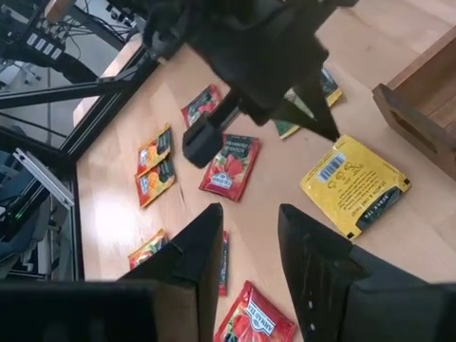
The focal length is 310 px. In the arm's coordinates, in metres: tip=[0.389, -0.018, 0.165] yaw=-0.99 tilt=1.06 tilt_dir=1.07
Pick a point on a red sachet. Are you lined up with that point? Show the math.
Red sachet: pixel (229, 169)
Spot straight below the gripper: (389, 285)
Gap right in the image ≈ -0.137 m
Gap up in the image ≈ 0.140 m
Image right, in the arm's axes = (cos(yaw), sin(yaw)) = (cos(-0.99), sin(-0.99)) = (0.549, -0.836)
Image up, in the arm's axes = (-sin(yaw), cos(yaw)) = (0.836, 0.549)
Move = gap right · image right + gap up · image up = -0.137 · (0.549, -0.836) + 0.140 · (0.836, 0.549) = (0.042, 0.191) m
Target = tip + move = (0.389, -0.018) + (0.042, 0.191) = (0.431, 0.173) m
Length of the move = √(0.042² + 0.191²) = 0.196 m
Lined up (within 0.02 m)? 0.196 ≥ 0.02, so no
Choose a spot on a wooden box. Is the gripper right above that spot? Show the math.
Wooden box: pixel (452, 104)
Spot straight below the gripper: (389, 285)
Gap right in the image ≈ 0.078 m
Gap up in the image ≈ 0.120 m
Image right, in the arm's axes = (cos(yaw), sin(yaw)) = (cos(-0.99), sin(-0.99)) = (0.549, -0.836)
Image up, in the arm's axes = (-sin(yaw), cos(yaw)) = (0.836, 0.549)
Move = gap right · image right + gap up · image up = 0.078 · (0.549, -0.836) + 0.120 · (0.836, 0.549) = (0.143, 0.001) m
Target = tip + move = (0.389, -0.018) + (0.143, 0.001) = (0.532, -0.017) m
Length of the move = √(0.143² + 0.001²) = 0.143 m
Lined up (within 0.02 m)? 0.143 ≥ 0.02, so no
